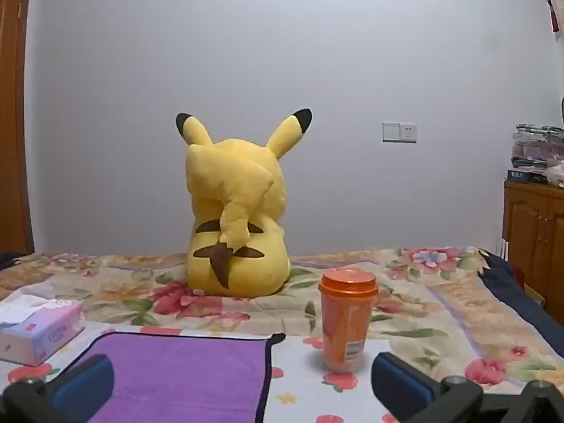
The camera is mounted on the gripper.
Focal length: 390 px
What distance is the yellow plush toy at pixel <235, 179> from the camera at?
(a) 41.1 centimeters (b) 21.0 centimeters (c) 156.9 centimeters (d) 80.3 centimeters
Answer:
(d) 80.3 centimeters
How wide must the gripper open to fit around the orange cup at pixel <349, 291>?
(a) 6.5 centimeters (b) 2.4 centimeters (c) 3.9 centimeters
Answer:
(a) 6.5 centimeters
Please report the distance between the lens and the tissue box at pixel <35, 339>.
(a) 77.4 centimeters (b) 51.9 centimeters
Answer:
(b) 51.9 centimeters
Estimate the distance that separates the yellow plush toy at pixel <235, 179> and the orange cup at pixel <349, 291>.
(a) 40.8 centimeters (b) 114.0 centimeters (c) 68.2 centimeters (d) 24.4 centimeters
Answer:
(a) 40.8 centimeters
